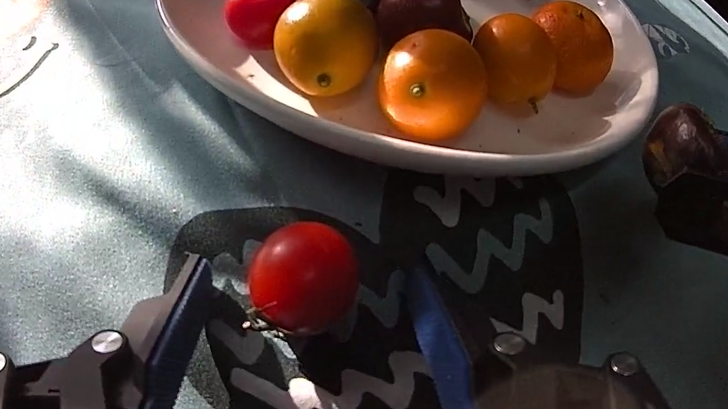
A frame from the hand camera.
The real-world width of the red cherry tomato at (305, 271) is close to 2.9 centimeters.
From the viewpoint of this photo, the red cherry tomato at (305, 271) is 10.3 centimeters away.
